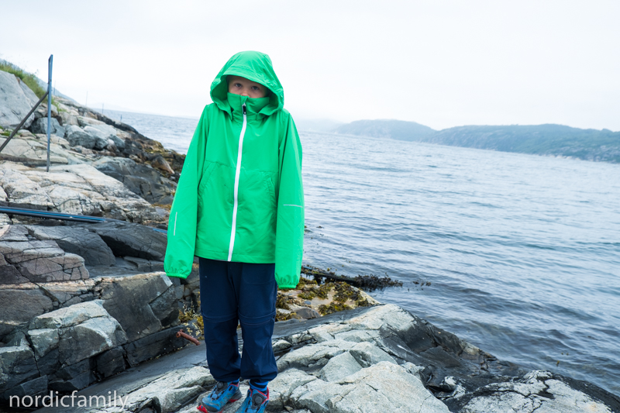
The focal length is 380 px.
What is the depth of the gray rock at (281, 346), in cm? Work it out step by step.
Edge pixels: (272, 349), (291, 344)
Real size ≈ 21.9 cm
Size in pixels = √((291 − 272)² + (349 − 344)²) = 20 px
Depth = focal length × real size ÷ size in pixels = 380 × 21.9 ÷ 20 = 416.1 cm
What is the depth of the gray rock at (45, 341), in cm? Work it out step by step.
Edge pixels: (28, 337), (58, 337)
Real size ≈ 28.2 cm
Size in pixels = 58 − 28 = 30 px
Depth = focal length × real size ÷ size in pixels = 380 × 28.2 ÷ 30 = 357.2 cm
